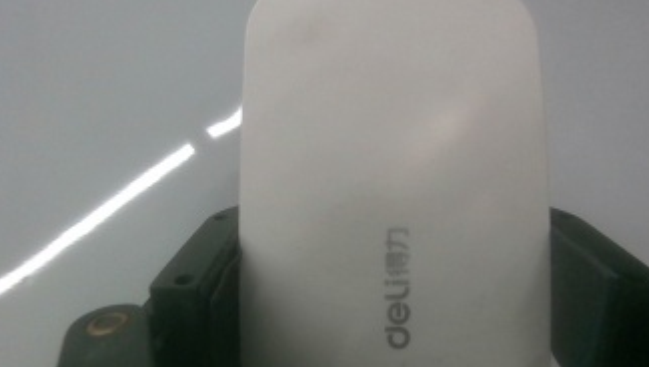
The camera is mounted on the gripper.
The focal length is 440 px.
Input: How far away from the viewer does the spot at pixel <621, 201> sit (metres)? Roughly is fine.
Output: 0.19
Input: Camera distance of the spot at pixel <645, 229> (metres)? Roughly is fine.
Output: 0.19
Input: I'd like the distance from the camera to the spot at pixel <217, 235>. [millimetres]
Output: 88
